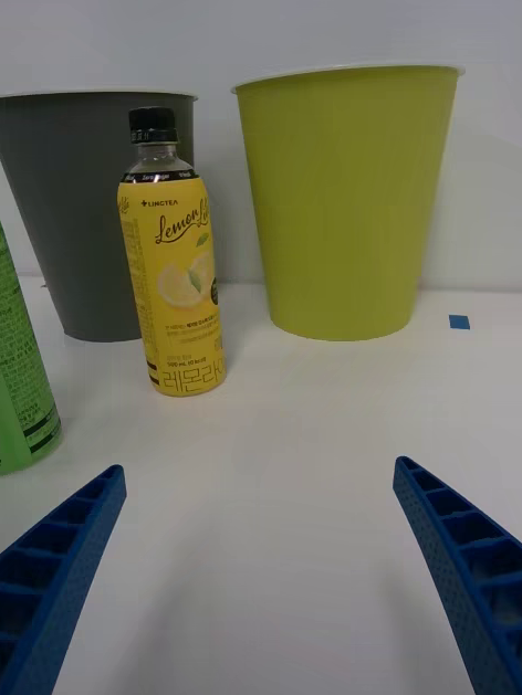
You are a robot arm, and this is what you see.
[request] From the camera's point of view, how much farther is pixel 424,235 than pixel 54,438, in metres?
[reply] approx. 0.122 metres
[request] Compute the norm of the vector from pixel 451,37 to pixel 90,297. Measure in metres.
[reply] approx. 0.448 metres
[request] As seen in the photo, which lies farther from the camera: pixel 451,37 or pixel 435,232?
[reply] pixel 435,232
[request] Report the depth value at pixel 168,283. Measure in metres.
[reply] approx. 0.303 metres
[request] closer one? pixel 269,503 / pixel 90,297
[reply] pixel 269,503
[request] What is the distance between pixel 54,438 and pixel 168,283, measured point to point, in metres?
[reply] approx. 0.131 metres
